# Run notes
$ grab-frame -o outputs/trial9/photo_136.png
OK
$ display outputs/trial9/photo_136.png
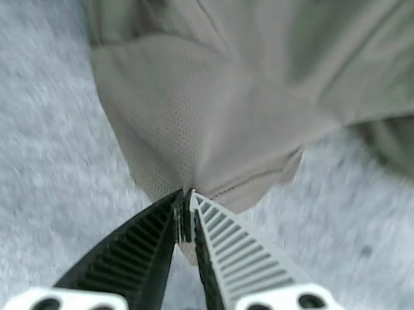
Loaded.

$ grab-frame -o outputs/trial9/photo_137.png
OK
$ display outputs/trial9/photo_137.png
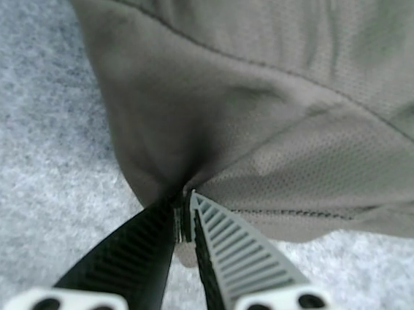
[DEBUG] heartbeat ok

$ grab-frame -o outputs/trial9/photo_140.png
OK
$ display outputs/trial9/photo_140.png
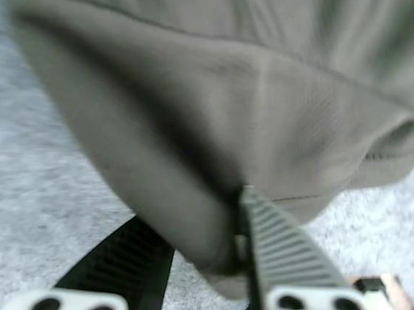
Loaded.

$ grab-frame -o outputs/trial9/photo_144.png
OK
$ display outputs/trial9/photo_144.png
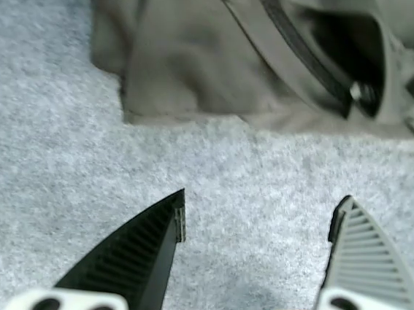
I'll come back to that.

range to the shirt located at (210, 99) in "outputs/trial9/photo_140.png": 11.4 cm
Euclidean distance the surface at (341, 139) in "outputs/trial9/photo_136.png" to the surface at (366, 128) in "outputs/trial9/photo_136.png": 1.8 cm
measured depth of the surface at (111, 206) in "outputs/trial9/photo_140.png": 14.5 cm
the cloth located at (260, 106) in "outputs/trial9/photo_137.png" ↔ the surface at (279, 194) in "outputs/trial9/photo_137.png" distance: 3.3 cm
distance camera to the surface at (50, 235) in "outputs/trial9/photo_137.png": 13.8 cm
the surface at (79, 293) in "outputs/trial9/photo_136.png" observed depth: 7.4 cm
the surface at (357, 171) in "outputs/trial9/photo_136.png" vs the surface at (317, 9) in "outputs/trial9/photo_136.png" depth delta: 3.9 cm
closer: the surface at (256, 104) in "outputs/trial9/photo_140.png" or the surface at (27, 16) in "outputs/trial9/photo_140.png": The surface at (27, 16) in "outputs/trial9/photo_140.png"
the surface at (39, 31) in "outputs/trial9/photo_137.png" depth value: 10.4 cm
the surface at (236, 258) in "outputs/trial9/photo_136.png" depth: 9.2 cm
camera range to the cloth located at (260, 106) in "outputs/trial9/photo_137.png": 11.5 cm
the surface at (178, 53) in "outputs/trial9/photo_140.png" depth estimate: 10.6 cm
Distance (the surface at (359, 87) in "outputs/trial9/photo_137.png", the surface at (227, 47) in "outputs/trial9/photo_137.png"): 4.6 cm
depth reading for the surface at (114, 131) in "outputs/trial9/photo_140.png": 11.5 cm
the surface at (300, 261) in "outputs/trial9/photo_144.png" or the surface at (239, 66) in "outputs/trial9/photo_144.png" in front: The surface at (239, 66) in "outputs/trial9/photo_144.png"
